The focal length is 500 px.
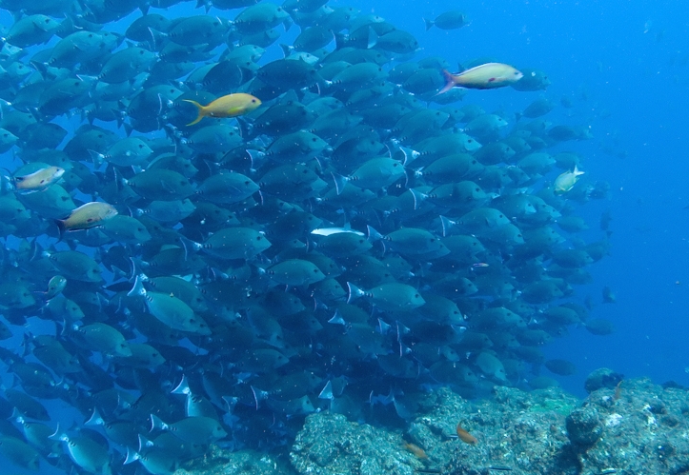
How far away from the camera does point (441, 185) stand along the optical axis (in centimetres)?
739

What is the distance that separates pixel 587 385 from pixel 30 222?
10158 mm

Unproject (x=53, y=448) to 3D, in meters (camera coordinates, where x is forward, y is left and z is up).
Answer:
(7.52, 4.46, -3.24)

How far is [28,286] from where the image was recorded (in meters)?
7.27

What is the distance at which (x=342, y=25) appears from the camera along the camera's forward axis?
8.73m

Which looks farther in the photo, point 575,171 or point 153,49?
point 575,171

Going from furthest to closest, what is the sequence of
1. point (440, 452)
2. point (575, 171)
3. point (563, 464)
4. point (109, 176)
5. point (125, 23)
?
1. point (125, 23)
2. point (575, 171)
3. point (109, 176)
4. point (440, 452)
5. point (563, 464)

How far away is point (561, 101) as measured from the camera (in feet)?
55.9

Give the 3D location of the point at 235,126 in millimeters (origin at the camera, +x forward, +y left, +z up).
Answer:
(6500, 1446, 1482)

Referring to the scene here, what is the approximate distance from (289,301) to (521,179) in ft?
18.2

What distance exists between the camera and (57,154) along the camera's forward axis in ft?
24.4

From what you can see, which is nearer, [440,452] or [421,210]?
[440,452]

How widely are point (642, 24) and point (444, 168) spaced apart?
3161 inches

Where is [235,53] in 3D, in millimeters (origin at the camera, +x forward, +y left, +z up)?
(7094, 1583, 2671)

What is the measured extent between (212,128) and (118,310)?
121 inches

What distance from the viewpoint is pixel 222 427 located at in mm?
6477

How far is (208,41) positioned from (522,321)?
701 cm

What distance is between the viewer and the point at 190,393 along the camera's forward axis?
6571 mm

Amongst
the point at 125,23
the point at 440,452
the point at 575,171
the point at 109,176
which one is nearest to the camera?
the point at 440,452

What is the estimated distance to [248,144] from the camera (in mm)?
6824

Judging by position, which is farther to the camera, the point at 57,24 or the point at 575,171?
the point at 575,171

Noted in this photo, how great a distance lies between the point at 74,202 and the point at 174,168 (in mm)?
1755

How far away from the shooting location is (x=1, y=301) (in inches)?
279
